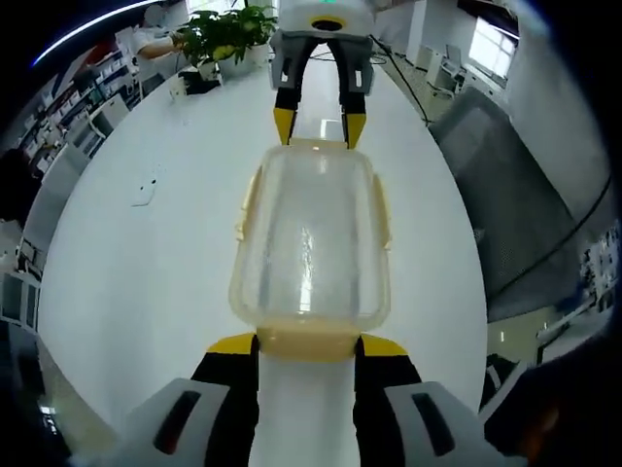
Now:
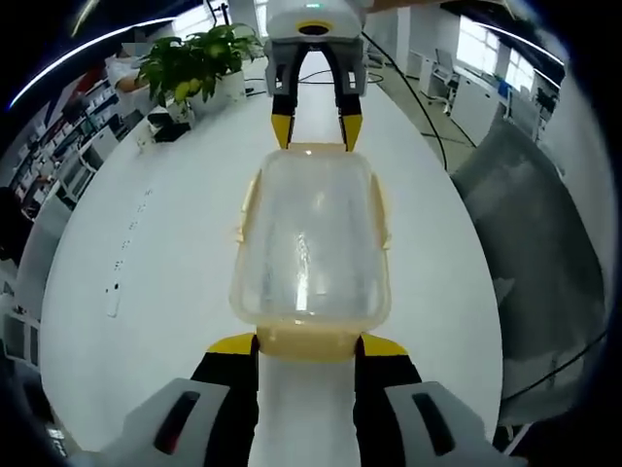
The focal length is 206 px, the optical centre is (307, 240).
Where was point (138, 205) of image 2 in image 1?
[176, 132]
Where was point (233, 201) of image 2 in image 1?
[264, 124]
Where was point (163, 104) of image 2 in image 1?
[195, 64]
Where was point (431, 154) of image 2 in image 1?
[415, 113]
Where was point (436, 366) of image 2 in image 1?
[415, 231]
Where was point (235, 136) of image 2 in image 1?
[262, 90]
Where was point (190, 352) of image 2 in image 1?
[220, 211]
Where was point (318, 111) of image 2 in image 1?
[328, 79]
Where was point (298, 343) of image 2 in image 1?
moved
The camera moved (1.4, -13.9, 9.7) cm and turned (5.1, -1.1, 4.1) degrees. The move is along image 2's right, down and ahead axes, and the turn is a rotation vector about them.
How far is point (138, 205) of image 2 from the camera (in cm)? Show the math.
Same point in image 1: (176, 132)
Lens distortion: too large to triangulate
Estimated depth ≈ 32.0 cm
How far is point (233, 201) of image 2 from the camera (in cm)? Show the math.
Same point in image 1: (264, 124)
Lens distortion: too large to triangulate
Estimated depth ≈ 29.3 cm
